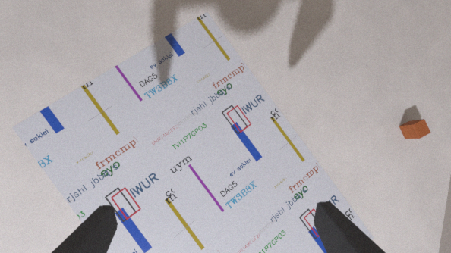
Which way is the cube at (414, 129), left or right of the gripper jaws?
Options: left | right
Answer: right
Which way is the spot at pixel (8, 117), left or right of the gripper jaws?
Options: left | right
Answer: left
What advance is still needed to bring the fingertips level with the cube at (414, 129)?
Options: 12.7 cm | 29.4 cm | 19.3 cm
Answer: 12.7 cm
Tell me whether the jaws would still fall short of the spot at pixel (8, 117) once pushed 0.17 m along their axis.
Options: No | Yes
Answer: No
